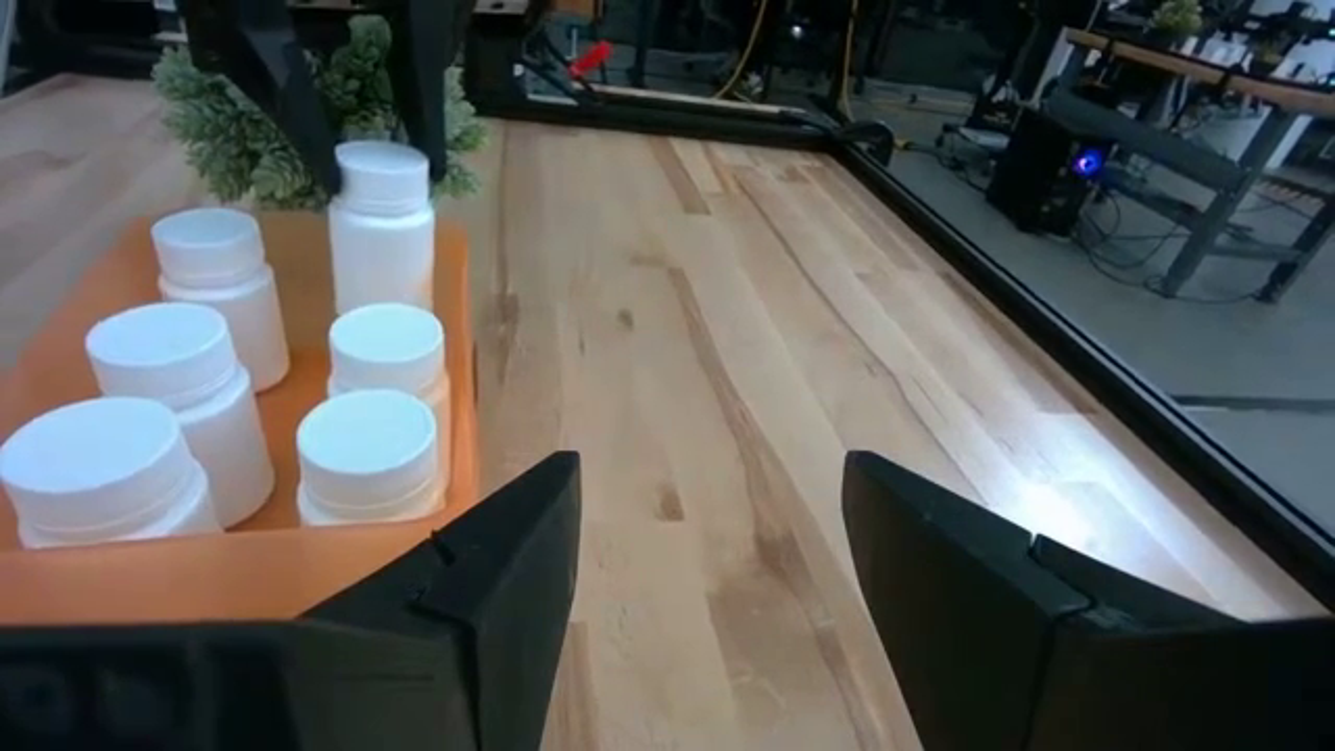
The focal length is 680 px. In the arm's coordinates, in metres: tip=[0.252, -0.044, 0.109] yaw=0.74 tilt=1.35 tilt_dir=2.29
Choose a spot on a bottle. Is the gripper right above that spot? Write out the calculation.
Bottle: at (382, 215)
Where the gripper would land: below the image
Offset right in the image ≈ -0.113 m
Offset up in the image ≈ 0.161 m
Image right, in the arm's axes = (cos(yaw), sin(yaw)) = (cos(0.74), sin(0.74)) = (0.738, 0.674)
Image up, in the arm's axes = (-sin(yaw), cos(yaw)) = (-0.674, 0.738)
Move = offset right · image right + offset up · image up = -0.113 · (0.738, 0.674) + 0.161 · (-0.674, 0.738) = (-0.192, 0.043) m
New position = tip + move = (0.252, -0.044) + (-0.192, 0.043) = (0.060, -0.001) m
Length of the move = √((-0.192)² + 0.043²) = 0.197 m
Lined up (within 0.02 m)? 0.197 ≥ 0.02, so no
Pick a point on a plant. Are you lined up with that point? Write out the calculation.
Plant: at (243, 157)
Where the gripper would land: below the image
Offset right in the image ≈ -0.206 m
Offset up in the image ≈ 0.238 m
Image right, in the arm's axes = (cos(yaw), sin(yaw)) = (cos(0.74), sin(0.74)) = (0.738, 0.674)
Image up, in the arm's axes = (-sin(yaw), cos(yaw)) = (-0.674, 0.738)
Move = offset right · image right + offset up · image up = -0.206 · (0.738, 0.674) + 0.238 · (-0.674, 0.738) = (-0.312, 0.037) m
New position = tip + move = (0.252, -0.044) + (-0.312, 0.037) = (-0.060, -0.007) m
Length of the move = √((-0.312)² + 0.037²) = 0.314 m
Lined up (within 0.02 m)? 0.314 ≥ 0.02, so no
